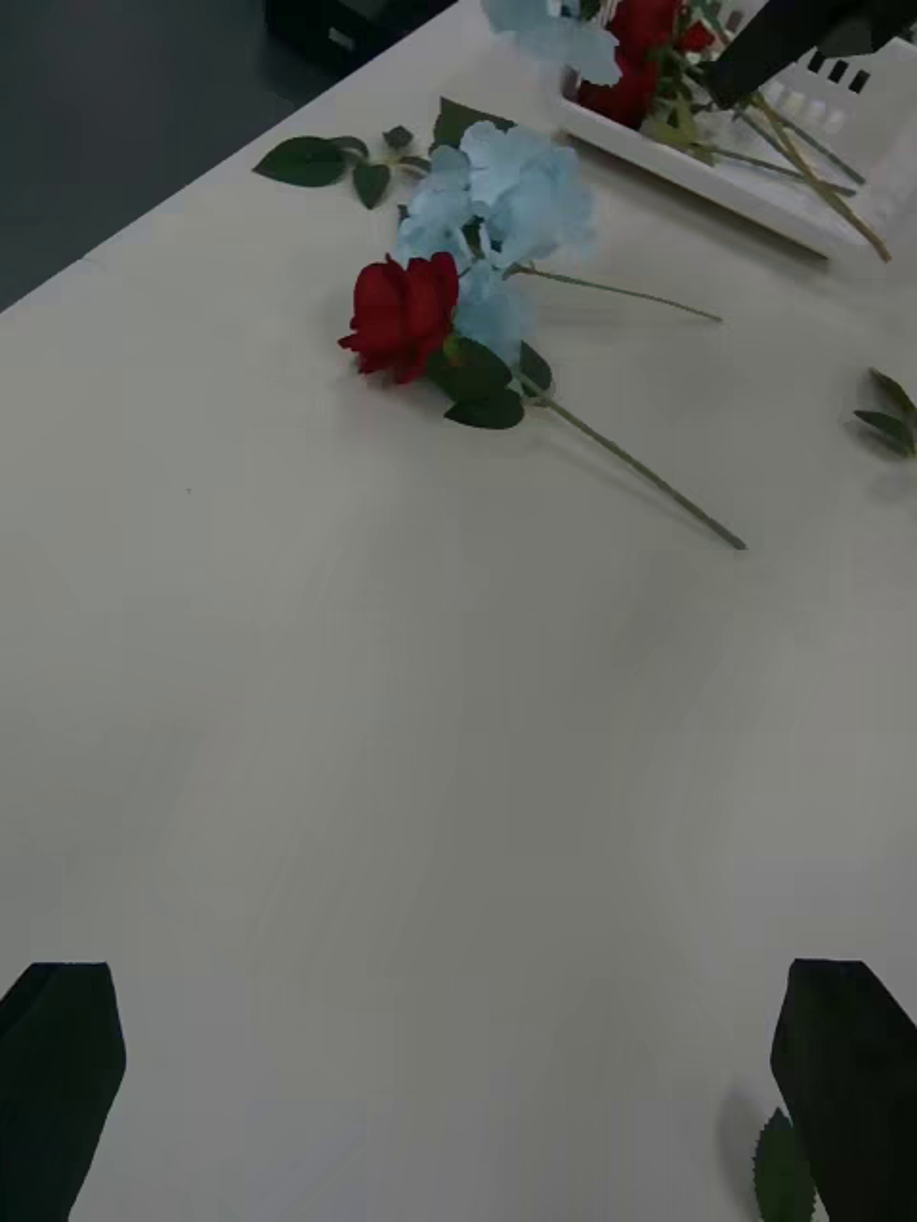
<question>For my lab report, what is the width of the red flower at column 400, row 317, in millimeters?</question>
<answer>63 millimetres.</answer>
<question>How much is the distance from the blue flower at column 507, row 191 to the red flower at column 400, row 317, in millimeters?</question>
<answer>122 millimetres.</answer>
